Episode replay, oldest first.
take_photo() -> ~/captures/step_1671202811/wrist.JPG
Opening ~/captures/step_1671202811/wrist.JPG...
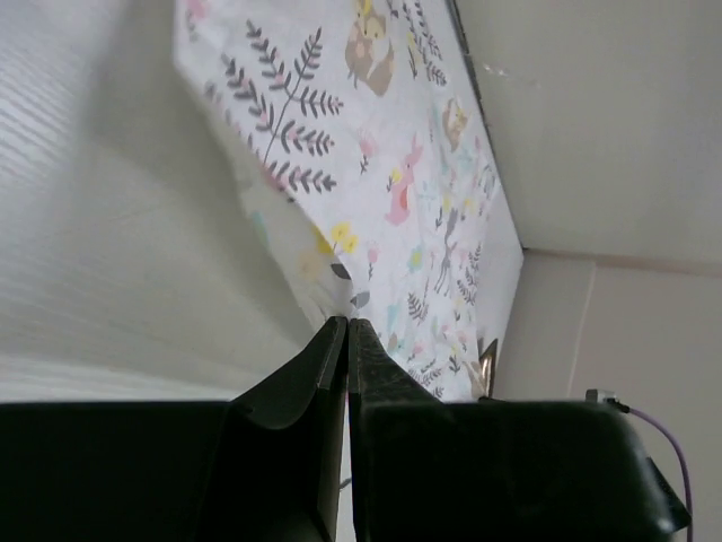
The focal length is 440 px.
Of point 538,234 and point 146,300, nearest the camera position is point 146,300.
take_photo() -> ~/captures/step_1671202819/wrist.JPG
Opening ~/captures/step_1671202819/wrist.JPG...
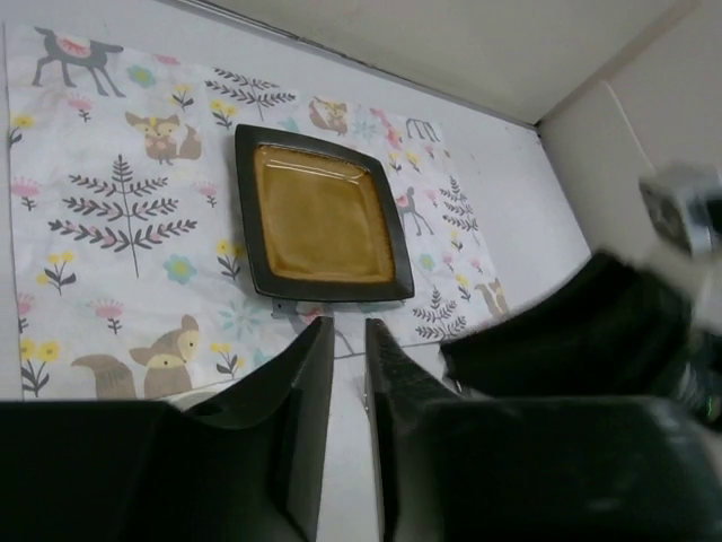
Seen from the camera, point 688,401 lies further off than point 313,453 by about eleven centimetres.
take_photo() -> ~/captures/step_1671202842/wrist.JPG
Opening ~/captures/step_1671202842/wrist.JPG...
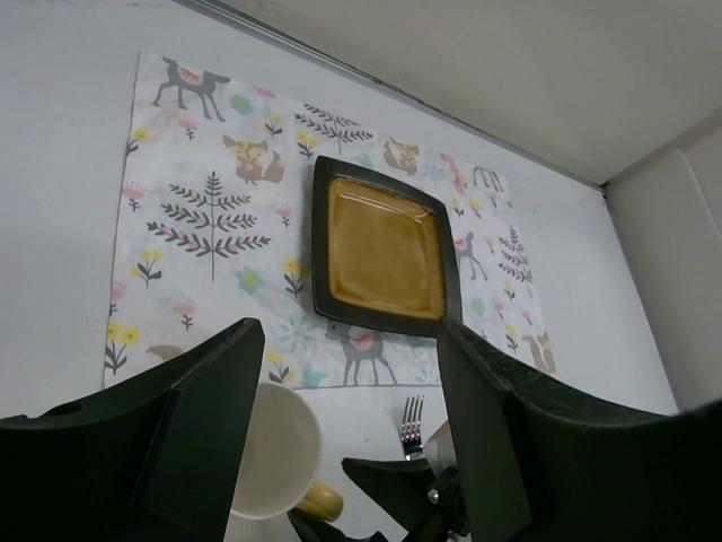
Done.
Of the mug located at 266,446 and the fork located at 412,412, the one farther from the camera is the fork.
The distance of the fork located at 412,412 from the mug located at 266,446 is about twenty centimetres.
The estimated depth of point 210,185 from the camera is forty-three centimetres.
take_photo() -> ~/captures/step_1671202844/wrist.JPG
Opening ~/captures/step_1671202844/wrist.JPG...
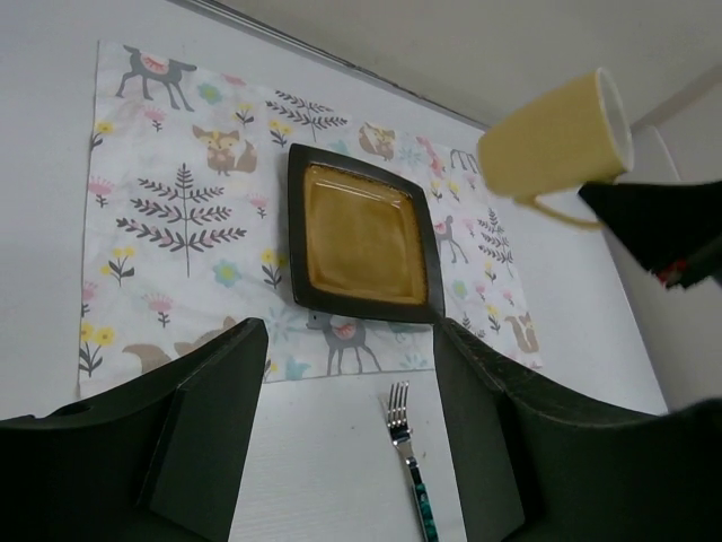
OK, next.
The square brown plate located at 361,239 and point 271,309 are fifteen centimetres apart.
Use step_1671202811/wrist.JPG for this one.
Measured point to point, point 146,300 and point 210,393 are seven centimetres apart.
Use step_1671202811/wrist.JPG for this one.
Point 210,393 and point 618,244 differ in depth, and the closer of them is point 210,393.
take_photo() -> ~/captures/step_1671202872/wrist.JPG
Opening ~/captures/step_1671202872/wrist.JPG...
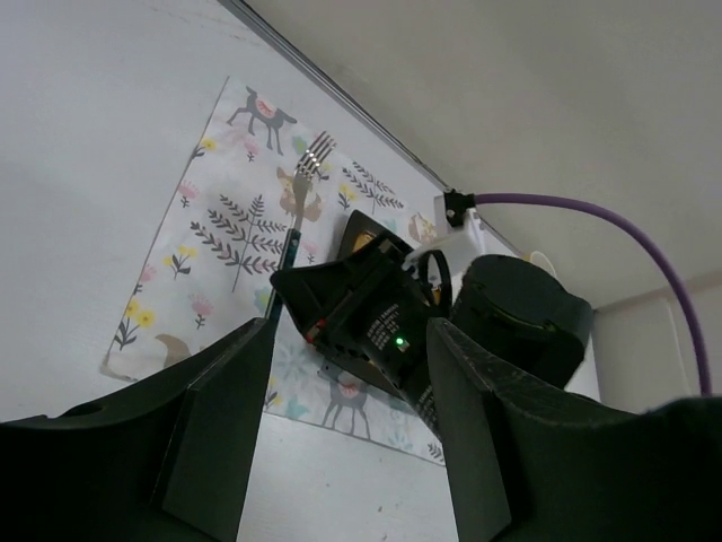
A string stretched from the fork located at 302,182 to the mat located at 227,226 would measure thirteen centimetres.
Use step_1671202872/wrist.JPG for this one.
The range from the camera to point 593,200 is seventy-six centimetres.
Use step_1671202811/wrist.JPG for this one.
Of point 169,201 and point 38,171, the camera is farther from point 169,201.
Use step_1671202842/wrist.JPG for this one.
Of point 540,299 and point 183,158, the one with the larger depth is point 540,299.
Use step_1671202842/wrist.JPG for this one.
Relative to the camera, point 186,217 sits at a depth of forty centimetres.
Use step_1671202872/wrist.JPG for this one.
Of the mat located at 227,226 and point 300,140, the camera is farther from point 300,140.
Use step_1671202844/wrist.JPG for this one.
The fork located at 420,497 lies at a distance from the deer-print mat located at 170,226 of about thirty-four centimetres.
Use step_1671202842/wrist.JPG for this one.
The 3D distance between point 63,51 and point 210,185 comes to eighteen centimetres.
